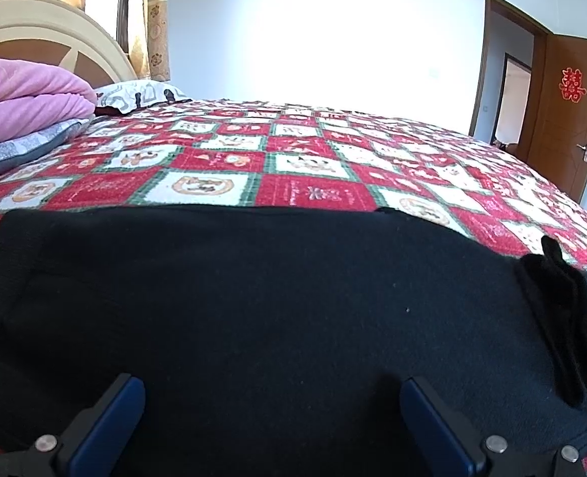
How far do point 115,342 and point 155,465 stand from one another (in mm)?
50

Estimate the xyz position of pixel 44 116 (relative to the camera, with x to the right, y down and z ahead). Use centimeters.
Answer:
(-44.8, -25.6, 40.2)

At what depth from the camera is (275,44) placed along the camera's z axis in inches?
75.82

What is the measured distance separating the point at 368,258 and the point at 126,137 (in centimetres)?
49.9

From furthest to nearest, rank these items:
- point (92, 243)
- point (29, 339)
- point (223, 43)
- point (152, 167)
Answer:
1. point (223, 43)
2. point (152, 167)
3. point (92, 243)
4. point (29, 339)

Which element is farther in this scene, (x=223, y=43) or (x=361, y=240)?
(x=223, y=43)

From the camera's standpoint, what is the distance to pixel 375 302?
5.15 inches

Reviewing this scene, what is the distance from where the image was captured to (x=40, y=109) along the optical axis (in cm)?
38.7

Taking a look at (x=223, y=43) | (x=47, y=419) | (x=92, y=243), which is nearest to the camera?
(x=47, y=419)

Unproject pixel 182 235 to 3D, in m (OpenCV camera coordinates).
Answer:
(-0.054, -0.003, 0.145)

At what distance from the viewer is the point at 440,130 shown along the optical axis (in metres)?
1.312

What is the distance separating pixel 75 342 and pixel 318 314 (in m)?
0.101

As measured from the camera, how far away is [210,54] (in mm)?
1920

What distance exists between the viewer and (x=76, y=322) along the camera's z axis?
10.2 cm

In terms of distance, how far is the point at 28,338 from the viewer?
91 millimetres

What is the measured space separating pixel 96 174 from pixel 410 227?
0.292m

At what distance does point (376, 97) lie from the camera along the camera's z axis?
7.020 feet

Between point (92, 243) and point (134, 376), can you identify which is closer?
point (134, 376)

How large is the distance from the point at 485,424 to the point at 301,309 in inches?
3.70

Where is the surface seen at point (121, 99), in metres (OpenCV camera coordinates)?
(-0.503, -0.449, 0.769)

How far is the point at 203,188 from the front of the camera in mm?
239

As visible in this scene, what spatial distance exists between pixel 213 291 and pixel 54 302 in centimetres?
7.6

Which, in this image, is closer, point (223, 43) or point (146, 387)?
point (146, 387)
